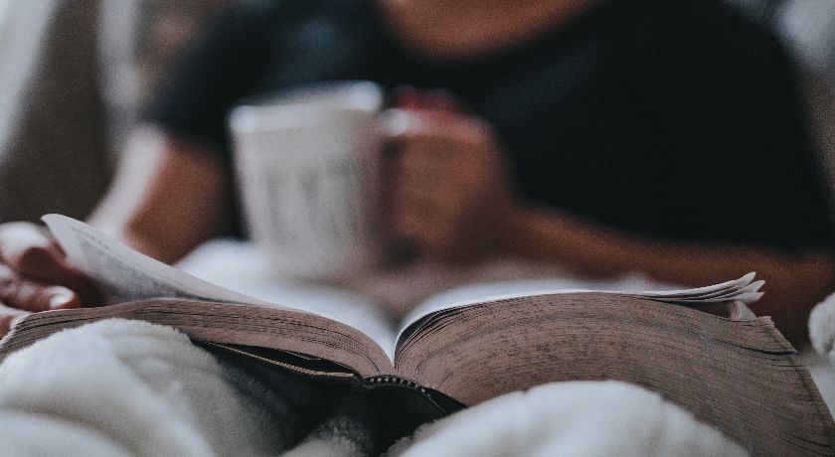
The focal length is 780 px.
Report the depth value at the coffee mug at (314,177). Report lengths in centimeters.

41.1

I'm curious how wide the coffee mug at (314,177) is. Report lengths in centimeters.

7.6

